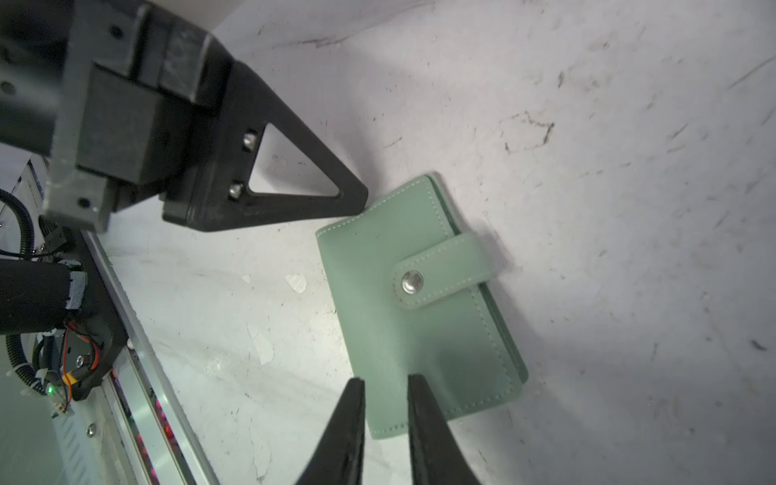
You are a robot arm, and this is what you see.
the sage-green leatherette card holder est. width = 3.1in
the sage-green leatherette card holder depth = 5.0in
